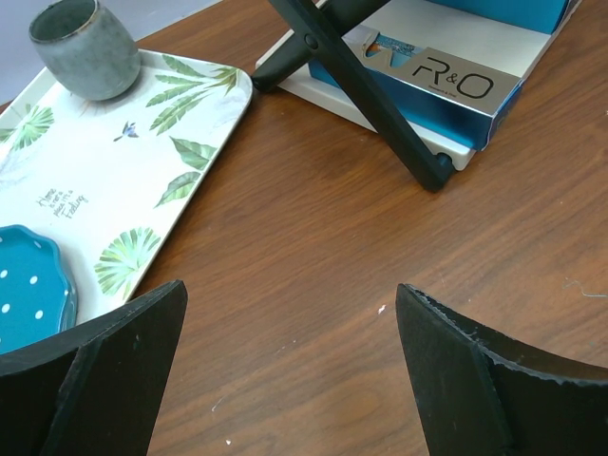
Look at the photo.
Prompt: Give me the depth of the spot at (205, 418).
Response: 27.9 cm

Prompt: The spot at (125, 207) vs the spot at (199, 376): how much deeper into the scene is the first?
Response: 7.8 cm

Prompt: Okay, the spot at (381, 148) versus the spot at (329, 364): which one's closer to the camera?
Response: the spot at (329, 364)

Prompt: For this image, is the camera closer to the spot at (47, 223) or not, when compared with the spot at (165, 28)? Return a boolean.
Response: true

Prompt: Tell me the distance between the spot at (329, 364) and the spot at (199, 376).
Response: 10.4 cm

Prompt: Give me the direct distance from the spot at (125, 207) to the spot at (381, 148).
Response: 26.1 cm

